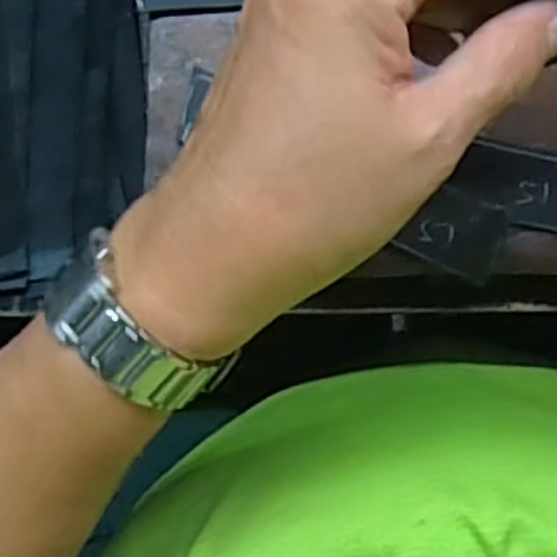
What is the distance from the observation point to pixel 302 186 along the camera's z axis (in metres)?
0.20

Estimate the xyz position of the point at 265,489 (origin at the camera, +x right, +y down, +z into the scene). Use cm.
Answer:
(-0.4, 7.5, 30.9)

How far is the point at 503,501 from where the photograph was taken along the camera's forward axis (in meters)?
0.27

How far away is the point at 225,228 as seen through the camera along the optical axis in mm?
201

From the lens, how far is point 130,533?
1.106 feet

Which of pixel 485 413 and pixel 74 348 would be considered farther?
pixel 485 413

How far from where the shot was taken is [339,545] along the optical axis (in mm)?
280

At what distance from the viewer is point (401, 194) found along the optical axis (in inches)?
8.10

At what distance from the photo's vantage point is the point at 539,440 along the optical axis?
299mm

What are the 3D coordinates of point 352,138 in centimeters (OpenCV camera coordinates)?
(1.8, -3.3, 19.5)

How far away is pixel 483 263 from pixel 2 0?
0.20 m

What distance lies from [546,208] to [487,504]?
0.10 m

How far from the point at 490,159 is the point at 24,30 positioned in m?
0.17

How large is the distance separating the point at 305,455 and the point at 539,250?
113 millimetres

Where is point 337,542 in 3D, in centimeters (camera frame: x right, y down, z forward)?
(2.0, 8.5, 28.1)

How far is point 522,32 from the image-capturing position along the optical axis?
0.21 metres

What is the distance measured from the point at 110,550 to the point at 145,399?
144mm

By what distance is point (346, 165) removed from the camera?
0.645 feet

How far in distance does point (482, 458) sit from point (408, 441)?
27mm
